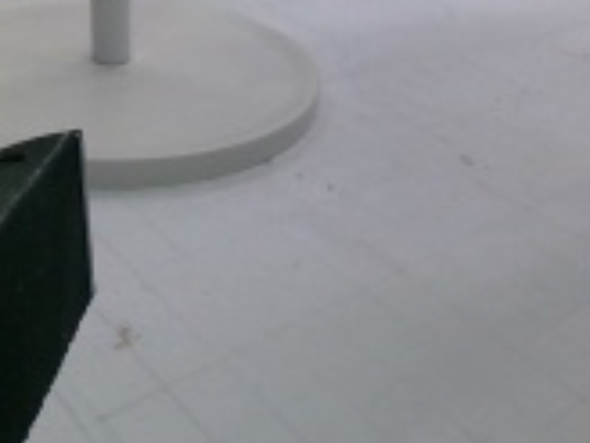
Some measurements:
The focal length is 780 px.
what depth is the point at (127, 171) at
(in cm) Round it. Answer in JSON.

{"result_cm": 30}

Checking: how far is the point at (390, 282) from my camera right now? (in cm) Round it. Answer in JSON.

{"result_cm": 27}

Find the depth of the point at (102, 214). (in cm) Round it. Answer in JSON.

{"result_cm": 29}

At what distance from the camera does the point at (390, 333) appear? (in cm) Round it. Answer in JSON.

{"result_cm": 25}

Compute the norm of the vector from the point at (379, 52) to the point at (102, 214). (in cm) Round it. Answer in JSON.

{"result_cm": 24}

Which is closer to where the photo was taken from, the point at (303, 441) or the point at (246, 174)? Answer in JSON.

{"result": "point at (303, 441)"}

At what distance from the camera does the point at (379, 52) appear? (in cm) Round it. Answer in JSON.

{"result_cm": 46}

